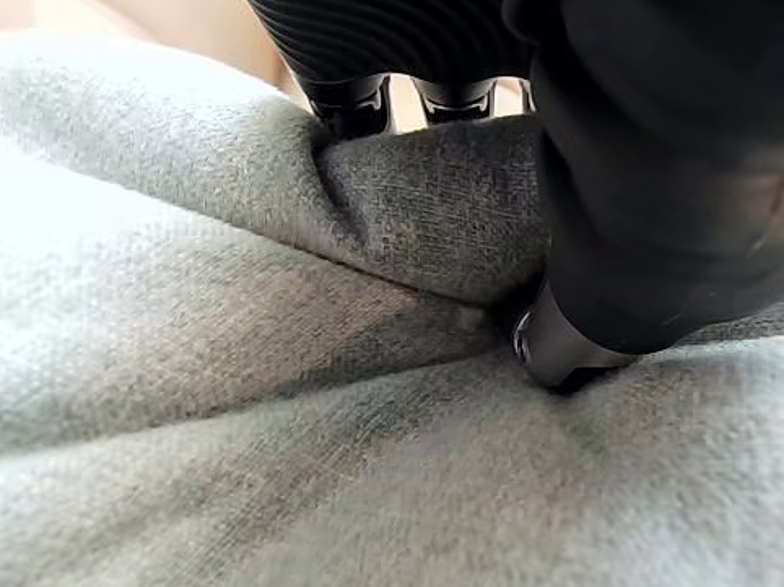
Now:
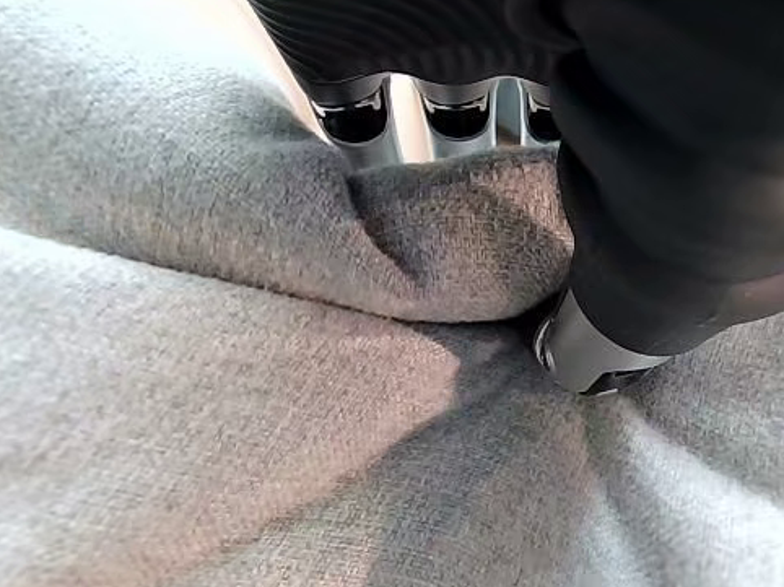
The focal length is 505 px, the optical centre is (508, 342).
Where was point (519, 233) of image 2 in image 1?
moved
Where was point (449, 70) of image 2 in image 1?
on the gripper
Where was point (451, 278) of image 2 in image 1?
moved
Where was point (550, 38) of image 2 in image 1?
on the gripper
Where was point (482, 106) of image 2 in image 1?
on the gripper
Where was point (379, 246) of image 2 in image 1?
moved
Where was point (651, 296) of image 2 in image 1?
moved
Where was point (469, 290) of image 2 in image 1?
moved
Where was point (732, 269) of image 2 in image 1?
on the gripper
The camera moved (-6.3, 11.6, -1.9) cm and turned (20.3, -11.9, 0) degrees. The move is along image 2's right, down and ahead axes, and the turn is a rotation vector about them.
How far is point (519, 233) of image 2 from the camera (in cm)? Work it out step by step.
In image 1: it moved, so can't triangulate
Estimated depth ≈ 8.3 cm
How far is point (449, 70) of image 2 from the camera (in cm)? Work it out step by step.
In image 1: it moves with the camera, so can't triangulate
Estimated depth ≈ 8.9 cm
